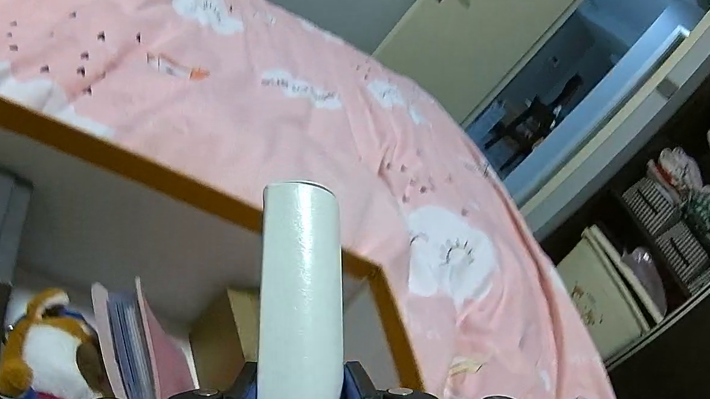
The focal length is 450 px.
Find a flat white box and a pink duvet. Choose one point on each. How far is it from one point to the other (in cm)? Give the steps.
Flat white box: pixel (300, 321), depth ~ 13.6 cm
Pink duvet: pixel (243, 61), depth ~ 67.4 cm
Gap across the image ~ 36.2 cm
Depth gap = 67.4 - 13.6 = 53.8 cm
Total distance = sqrt(gap across the image**2 + depth gap**2) = sqrt(36.2**2 + 53.8**2) = 64.8 cm
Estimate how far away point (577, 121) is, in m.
2.701
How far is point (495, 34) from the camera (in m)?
2.014
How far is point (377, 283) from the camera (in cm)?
29.8
